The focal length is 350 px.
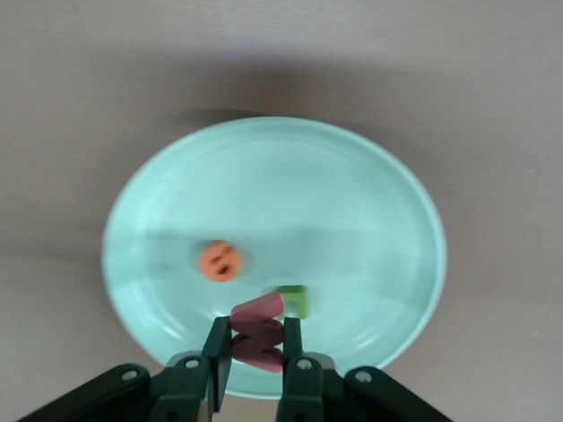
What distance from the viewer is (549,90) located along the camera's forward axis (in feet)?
0.600

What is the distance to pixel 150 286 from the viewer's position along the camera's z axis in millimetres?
223

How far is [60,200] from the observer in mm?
211

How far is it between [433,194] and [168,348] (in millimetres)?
200

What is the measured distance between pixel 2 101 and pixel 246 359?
0.188 m

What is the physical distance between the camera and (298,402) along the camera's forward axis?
9.0cm

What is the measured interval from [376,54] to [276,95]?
5.5cm

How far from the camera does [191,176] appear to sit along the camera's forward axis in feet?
0.642

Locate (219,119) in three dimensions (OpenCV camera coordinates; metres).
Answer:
(-0.034, -0.050, 0.191)

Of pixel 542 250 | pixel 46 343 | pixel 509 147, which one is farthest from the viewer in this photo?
pixel 46 343

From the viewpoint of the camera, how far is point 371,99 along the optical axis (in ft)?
0.611

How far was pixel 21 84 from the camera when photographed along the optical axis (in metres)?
0.183

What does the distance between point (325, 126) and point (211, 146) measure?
61 mm

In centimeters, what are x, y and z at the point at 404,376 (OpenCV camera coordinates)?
(9.7, 13.0, 27.0)

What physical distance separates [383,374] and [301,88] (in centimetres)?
14.1

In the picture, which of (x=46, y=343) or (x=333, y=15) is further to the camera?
(x=46, y=343)

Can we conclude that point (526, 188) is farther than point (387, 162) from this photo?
Yes

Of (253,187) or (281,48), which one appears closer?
(281,48)

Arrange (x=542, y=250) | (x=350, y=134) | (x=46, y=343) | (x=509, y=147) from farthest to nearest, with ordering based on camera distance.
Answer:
(x=46, y=343) > (x=542, y=250) > (x=509, y=147) > (x=350, y=134)

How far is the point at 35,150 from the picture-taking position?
0.198m

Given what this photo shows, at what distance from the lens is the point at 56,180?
206mm

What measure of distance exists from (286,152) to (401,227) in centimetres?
8.2

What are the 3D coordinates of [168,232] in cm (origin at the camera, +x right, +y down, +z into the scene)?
(-6.9, 1.3, 21.2)
